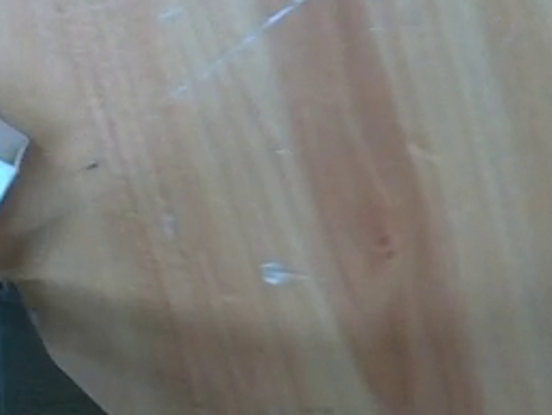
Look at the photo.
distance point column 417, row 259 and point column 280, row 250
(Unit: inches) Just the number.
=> 0.7
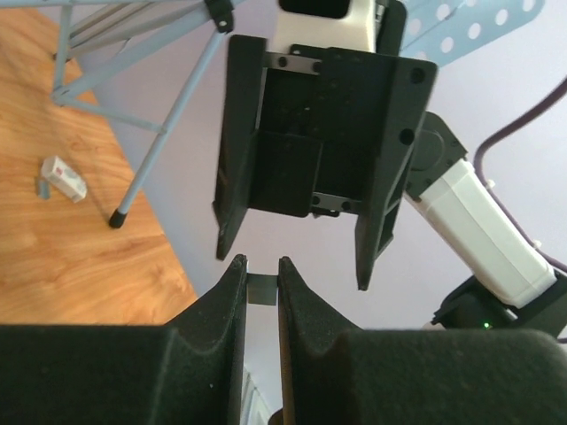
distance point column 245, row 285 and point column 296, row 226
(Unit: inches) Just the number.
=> 25.2
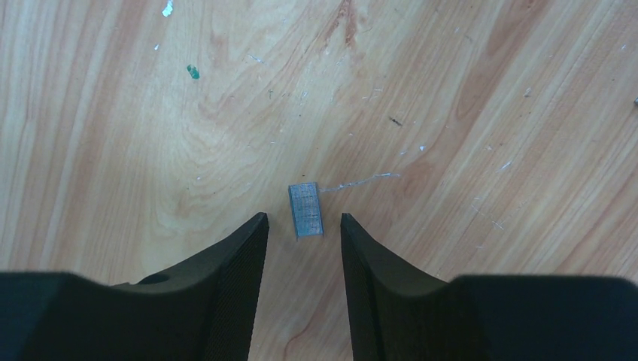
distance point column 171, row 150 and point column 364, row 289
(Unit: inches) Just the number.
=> 4.3
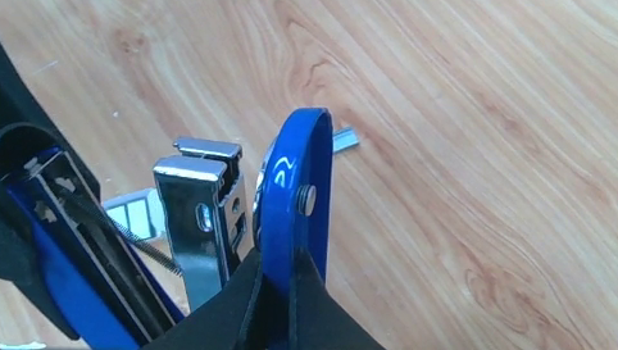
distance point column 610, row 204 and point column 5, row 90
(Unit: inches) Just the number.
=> 12.8
